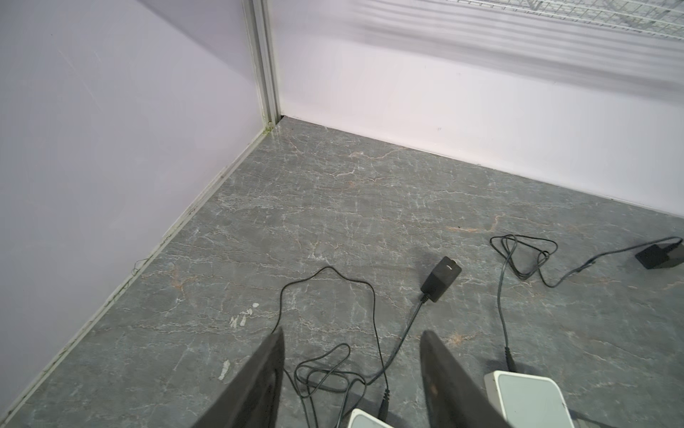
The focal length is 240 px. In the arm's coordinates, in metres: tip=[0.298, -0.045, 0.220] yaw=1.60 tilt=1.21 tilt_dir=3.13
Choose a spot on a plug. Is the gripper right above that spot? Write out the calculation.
Plug: pixel (445, 272)
Spot straight below the gripper: (324, 411)
Gap right in the image ≈ 0.143 m
Gap up in the image ≈ 0.124 m
Image right, in the arm's axes = (cos(yaw), sin(yaw)) = (cos(1.60), sin(1.60)) = (-0.029, 1.000)
Image up, in the arm's axes = (-sin(yaw), cos(yaw)) = (-1.000, -0.029)
Move = gap right × image right + gap up × image up = 0.143 × (-0.029, 1.000) + 0.124 × (-1.000, -0.029) = (-0.128, 0.139) m
Target = tip + move = (0.298, -0.045) + (-0.128, 0.139) = (0.170, 0.094) m
Length of the move = √((-0.128)² + 0.139²) = 0.189 m
Lined up (within 0.02 m)? 0.189 ≥ 0.02, so no
